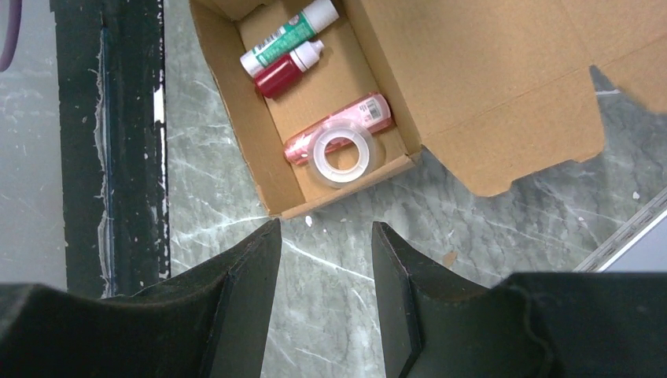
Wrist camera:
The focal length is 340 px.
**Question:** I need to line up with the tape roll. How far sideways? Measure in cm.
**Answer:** right by 0.3cm

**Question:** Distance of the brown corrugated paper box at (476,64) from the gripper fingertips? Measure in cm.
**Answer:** 12.0cm

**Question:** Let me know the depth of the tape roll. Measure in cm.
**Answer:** 24.4cm

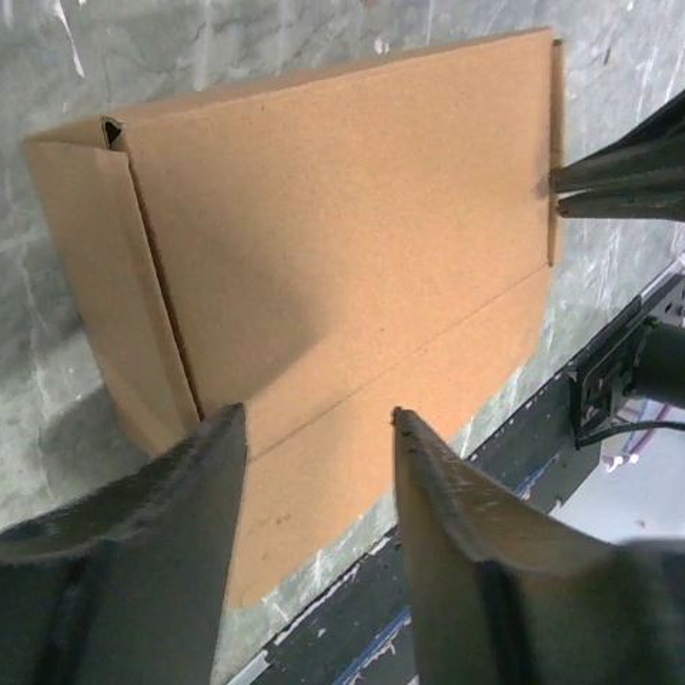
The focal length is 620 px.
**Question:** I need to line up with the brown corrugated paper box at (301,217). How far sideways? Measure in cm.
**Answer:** left by 0.5cm

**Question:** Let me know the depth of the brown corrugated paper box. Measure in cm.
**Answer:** 15.9cm

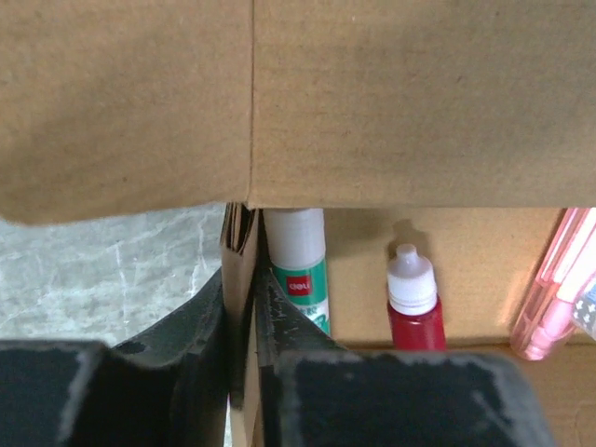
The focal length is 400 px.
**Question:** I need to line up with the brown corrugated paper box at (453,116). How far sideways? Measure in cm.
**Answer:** right by 4.2cm

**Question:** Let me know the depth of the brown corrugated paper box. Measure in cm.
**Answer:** 7.4cm

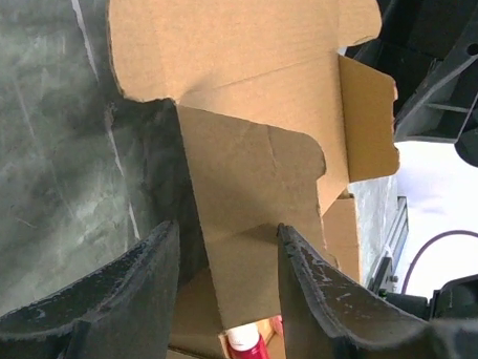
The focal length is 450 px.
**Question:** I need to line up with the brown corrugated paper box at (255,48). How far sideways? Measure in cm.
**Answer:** right by 0.9cm

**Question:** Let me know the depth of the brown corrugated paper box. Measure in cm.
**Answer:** 19.9cm

